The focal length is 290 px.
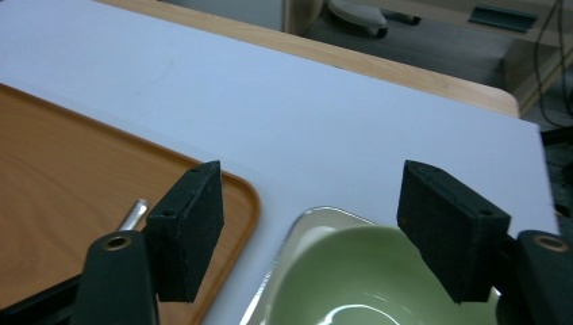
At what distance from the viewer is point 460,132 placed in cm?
32.2

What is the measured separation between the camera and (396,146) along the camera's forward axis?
0.303 metres

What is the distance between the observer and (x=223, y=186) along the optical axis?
256mm

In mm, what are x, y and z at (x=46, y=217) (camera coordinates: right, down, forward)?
(-188, 43, 229)

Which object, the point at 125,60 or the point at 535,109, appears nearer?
the point at 125,60

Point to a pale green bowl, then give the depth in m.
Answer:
(365, 285), 0.184 m

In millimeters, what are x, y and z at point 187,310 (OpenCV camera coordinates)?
(-64, 96, 190)

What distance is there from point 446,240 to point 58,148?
1.078 ft

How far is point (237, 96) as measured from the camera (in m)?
0.346

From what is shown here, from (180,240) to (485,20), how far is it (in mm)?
1446

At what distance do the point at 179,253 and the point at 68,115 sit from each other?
1.020 feet

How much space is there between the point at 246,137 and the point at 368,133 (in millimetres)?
130

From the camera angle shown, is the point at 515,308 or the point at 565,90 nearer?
the point at 515,308

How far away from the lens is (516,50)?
149.3cm

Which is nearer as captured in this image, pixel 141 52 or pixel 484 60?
pixel 141 52

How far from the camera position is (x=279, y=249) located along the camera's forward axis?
22.4 centimetres

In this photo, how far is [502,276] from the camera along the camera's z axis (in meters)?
0.067

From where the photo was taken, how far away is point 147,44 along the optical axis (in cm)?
41.7
